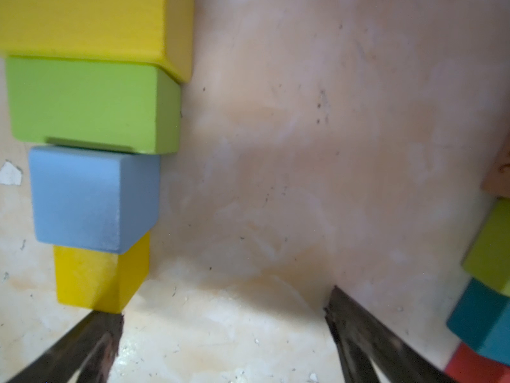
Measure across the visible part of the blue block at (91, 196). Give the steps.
Actual span: about 3.0 cm
Endpoints: (87, 249), (96, 150)
Apparent span = sqrt((96 - 87)^2 + (249 - 150)^2) = 99 px
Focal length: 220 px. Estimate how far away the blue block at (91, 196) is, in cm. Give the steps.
Depth = focal length * actual span / apparent span = 220 * 3.0 / 99 = 6.7 cm
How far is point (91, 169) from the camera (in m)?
0.066
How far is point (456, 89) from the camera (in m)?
0.078
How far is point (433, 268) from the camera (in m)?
0.090
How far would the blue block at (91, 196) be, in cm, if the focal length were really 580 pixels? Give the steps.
Depth = focal length * actual span / apparent span = 580 * 3.0 / 99 = 17.6 cm
